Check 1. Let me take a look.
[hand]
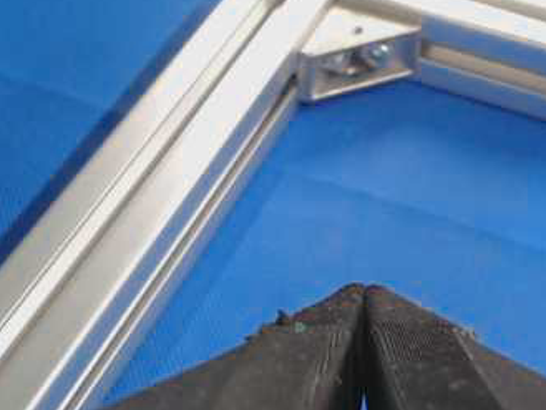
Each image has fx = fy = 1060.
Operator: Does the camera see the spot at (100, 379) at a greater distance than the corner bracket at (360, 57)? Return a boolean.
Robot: False
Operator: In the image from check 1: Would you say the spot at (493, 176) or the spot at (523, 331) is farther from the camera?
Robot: Between the spot at (493, 176) and the spot at (523, 331), the greater distance from the camera belongs to the spot at (493, 176).
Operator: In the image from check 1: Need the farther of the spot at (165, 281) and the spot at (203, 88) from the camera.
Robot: Comparing how far the spot at (165, 281) and the spot at (203, 88) are from the camera, the farther is the spot at (203, 88).
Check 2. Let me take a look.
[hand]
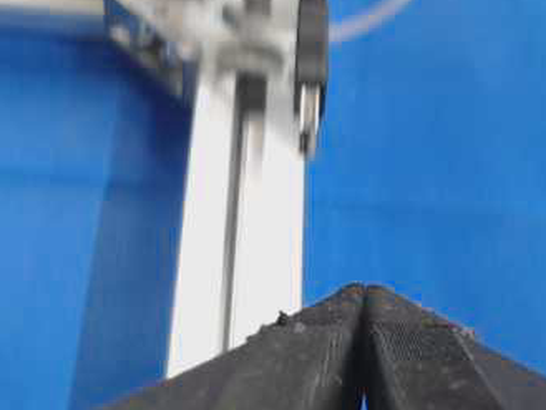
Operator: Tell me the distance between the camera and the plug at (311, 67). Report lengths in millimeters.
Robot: The camera sees the plug at (311, 67) at a depth of 249 millimetres.
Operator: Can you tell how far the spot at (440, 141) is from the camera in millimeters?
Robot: The spot at (440, 141) lies at roughly 324 millimetres from the camera.
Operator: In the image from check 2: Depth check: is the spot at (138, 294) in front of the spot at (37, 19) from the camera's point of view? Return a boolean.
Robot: True
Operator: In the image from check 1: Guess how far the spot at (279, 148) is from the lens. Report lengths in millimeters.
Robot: Along the camera's viewing axis, the spot at (279, 148) is 336 millimetres out.
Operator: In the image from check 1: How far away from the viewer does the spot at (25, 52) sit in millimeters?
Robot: The camera depth at the spot at (25, 52) is 373 millimetres.
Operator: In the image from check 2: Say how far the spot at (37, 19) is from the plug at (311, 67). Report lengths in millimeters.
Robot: Measured point to point, the spot at (37, 19) and the plug at (311, 67) are 115 millimetres apart.
